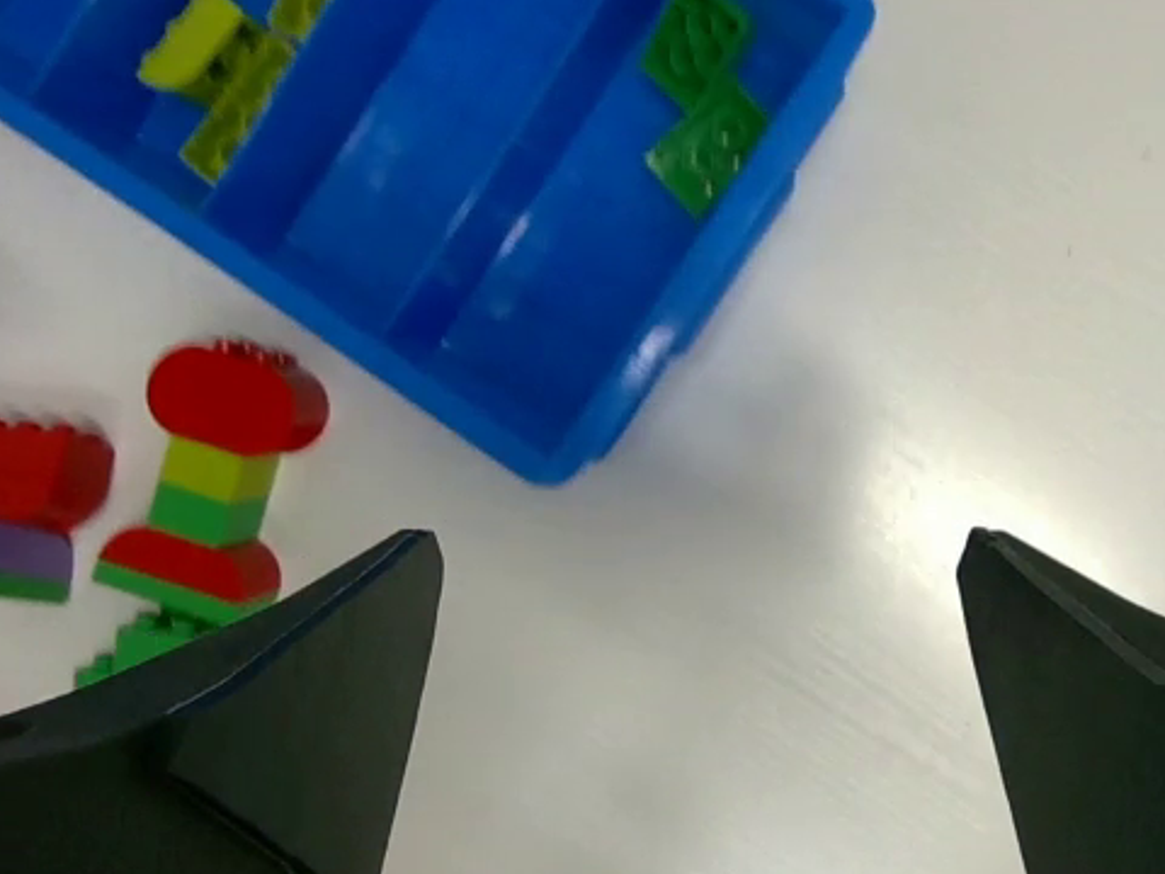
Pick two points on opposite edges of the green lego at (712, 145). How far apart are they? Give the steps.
True size: about 4.7 cm
Endpoints: (670, 191), (753, 102)
Size in pixels = sqrt((753 - 670)^2 + (191 - 102)^2) = 122 px
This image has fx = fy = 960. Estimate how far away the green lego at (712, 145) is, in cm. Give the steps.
Depth = focal length * true size / size in pixels = 960 * 4.7 / 122 = 37.0 cm
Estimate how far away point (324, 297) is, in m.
0.341
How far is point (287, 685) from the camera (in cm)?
9.5
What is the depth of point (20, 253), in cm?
41.5
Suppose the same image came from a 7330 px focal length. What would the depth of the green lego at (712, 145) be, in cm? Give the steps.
Depth = focal length * true size / size in pixels = 7330 * 4.7 / 122 = 282.4 cm
